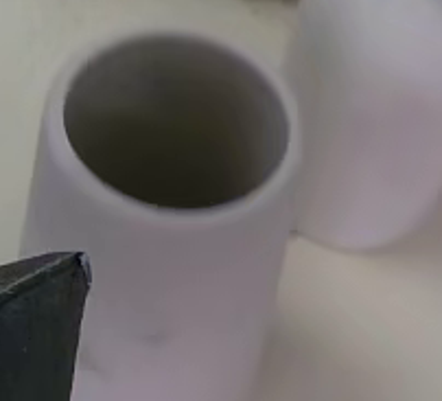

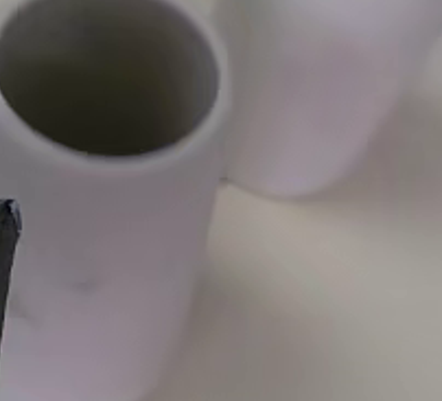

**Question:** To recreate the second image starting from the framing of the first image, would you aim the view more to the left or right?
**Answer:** Right.

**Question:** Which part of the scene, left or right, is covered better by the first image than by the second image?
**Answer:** Left.

